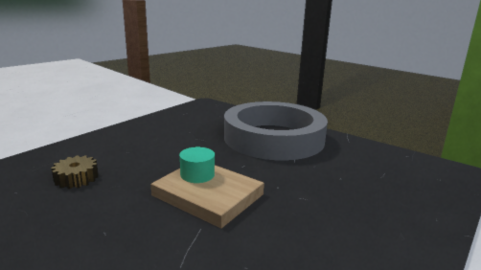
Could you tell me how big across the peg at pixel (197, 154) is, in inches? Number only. 1
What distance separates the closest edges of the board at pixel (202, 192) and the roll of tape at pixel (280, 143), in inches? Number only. 2
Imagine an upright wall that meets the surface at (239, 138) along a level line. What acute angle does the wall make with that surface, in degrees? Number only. 0
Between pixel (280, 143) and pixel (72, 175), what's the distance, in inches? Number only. 7
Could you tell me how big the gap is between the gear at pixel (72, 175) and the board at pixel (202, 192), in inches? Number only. 2
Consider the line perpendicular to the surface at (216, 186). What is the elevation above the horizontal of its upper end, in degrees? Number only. 90
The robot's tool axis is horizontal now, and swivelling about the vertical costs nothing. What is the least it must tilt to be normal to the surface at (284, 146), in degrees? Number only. 0
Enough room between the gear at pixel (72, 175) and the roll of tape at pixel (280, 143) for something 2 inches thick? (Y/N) Y
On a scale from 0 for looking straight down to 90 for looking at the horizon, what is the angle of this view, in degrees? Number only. 68
